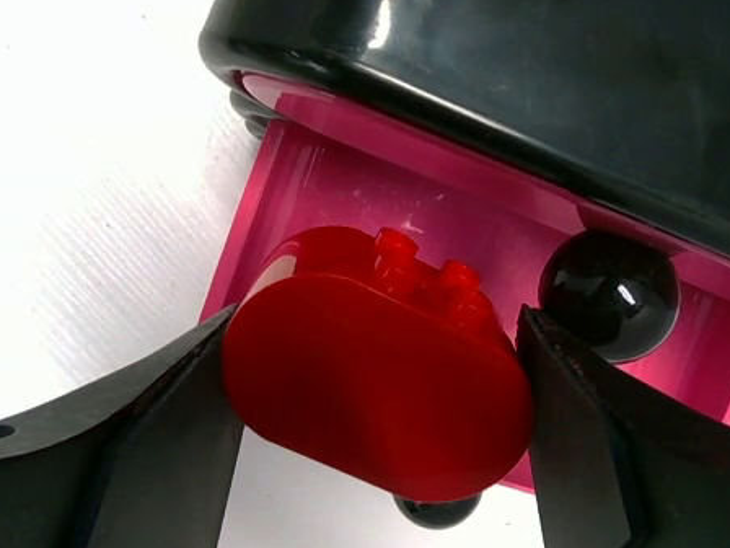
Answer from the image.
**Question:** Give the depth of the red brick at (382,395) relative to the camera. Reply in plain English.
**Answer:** It's about 12 cm away.

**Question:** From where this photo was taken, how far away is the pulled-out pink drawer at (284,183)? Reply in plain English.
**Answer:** That's 19 cm.

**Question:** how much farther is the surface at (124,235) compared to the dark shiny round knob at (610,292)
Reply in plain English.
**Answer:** I'd say 14 cm.

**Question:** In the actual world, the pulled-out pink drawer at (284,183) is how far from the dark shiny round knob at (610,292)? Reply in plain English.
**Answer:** Estimated: 10 cm.

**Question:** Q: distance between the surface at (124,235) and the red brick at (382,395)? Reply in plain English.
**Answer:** Approximately 19 cm.

